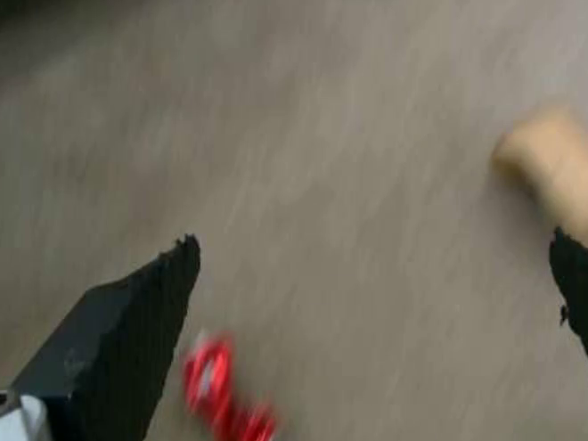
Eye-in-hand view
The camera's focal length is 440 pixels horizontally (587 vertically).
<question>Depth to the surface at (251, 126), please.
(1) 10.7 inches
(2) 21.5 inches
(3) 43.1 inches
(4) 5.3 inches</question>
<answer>2</answer>
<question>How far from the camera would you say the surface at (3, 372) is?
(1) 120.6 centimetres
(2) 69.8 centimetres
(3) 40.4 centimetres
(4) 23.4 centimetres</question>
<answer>3</answer>
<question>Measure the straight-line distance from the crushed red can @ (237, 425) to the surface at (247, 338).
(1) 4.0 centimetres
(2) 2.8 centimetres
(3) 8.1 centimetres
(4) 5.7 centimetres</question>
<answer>3</answer>
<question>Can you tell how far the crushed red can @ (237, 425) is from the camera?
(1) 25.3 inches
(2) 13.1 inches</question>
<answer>2</answer>
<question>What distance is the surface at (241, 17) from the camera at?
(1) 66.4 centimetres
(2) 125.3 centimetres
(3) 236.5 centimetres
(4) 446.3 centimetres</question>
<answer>1</answer>
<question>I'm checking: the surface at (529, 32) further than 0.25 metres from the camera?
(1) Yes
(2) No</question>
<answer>1</answer>
